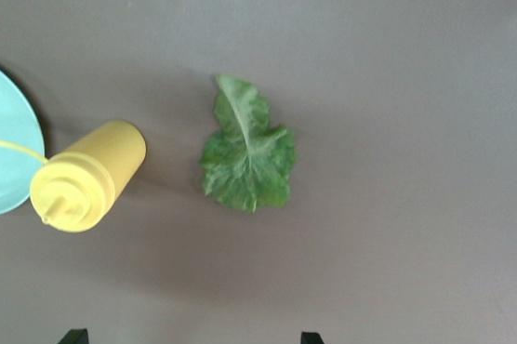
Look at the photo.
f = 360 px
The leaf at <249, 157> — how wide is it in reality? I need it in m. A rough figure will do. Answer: Close to 0.11 meters.
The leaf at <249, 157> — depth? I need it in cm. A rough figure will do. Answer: Depth: 42 centimeters.
